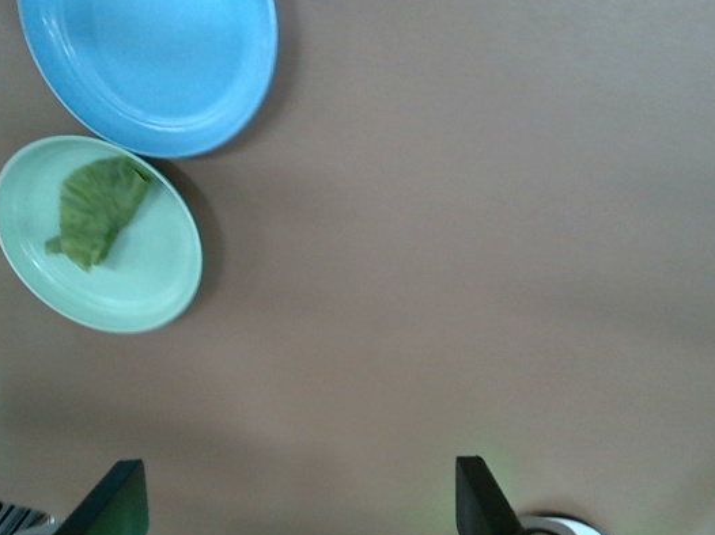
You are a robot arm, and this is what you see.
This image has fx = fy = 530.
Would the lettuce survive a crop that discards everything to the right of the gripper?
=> yes
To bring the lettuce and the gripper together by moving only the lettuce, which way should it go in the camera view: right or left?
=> right
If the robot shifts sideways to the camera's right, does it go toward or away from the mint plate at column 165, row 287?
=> away from
